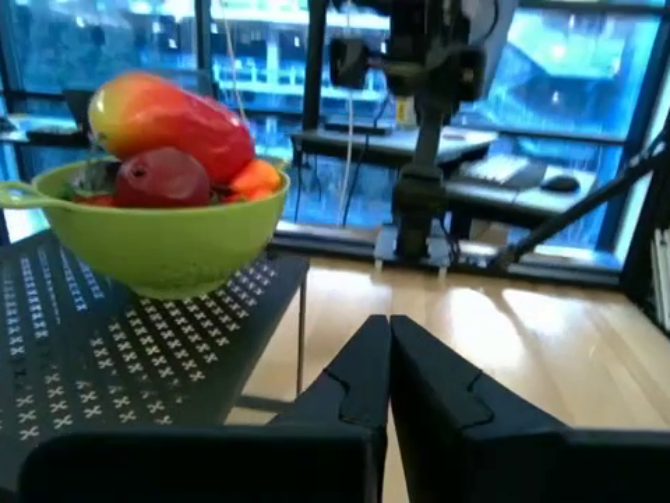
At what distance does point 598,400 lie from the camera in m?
0.462

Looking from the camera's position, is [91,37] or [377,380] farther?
[91,37]

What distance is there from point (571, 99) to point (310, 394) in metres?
3.687

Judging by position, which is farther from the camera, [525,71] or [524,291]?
[525,71]

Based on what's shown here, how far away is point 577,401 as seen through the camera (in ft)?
1.501

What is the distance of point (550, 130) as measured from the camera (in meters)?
3.255

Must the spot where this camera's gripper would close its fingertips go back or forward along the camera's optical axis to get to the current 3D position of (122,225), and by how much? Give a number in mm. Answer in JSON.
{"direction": "forward", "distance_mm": 115}

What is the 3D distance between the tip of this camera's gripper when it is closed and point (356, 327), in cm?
47.0

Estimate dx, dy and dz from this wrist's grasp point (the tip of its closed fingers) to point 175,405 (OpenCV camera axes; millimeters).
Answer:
(-82, 47, 88)

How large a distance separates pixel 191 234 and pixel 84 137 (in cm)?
232.5

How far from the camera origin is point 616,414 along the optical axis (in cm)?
44.2

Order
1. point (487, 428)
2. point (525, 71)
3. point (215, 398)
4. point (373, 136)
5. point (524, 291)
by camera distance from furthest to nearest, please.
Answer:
point (525, 71), point (373, 136), point (524, 291), point (215, 398), point (487, 428)

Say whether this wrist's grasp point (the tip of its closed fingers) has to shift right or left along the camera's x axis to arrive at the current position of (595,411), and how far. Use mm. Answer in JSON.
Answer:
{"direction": "right", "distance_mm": 250}

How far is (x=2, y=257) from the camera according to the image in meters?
0.327

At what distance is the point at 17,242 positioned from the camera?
1.160 ft

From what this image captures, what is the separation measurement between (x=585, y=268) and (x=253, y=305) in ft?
2.261

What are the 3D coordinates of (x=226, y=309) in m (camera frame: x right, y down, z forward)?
(-0.067, 0.036, 0.281)

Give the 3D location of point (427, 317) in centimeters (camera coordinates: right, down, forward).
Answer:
(12.6, 9.0, 60.9)

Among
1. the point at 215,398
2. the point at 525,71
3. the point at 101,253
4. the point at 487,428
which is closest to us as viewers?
the point at 487,428

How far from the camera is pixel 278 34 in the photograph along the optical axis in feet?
10.810

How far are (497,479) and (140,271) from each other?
237 millimetres

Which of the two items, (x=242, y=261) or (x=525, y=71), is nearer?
(x=242, y=261)

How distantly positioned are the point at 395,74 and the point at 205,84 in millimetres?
3070

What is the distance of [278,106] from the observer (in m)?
3.480

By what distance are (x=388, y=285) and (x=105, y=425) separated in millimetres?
541

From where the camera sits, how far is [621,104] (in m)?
3.123

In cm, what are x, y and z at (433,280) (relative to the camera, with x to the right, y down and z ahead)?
(15.9, 4.6, 72.9)
